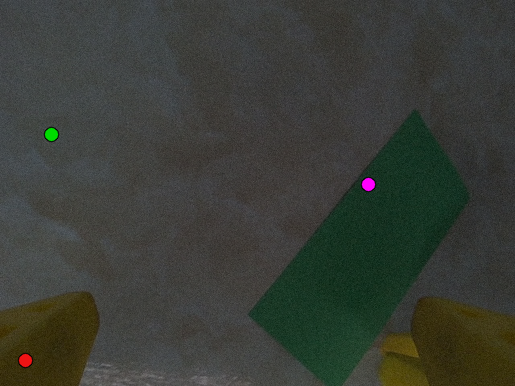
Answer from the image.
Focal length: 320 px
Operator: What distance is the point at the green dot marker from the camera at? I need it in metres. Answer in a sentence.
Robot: The estimated depth of the point at the green dot marker from the camera is 0.140 meters.
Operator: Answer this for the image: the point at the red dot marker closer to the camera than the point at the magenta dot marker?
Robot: yes
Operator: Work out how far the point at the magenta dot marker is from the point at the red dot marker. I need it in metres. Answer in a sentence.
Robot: Between the point at the magenta dot marker and the point at the red dot marker, the distance is 0.210 meters.
